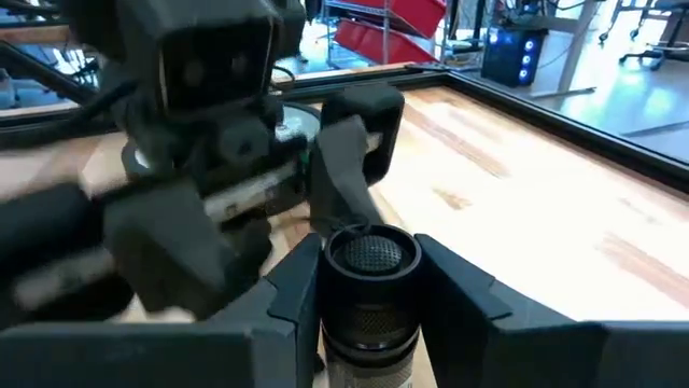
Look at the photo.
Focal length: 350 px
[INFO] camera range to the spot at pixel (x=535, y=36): 2.72m.
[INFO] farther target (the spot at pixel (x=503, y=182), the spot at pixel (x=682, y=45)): The spot at pixel (x=682, y=45).
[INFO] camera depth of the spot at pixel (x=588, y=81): 2.88m.
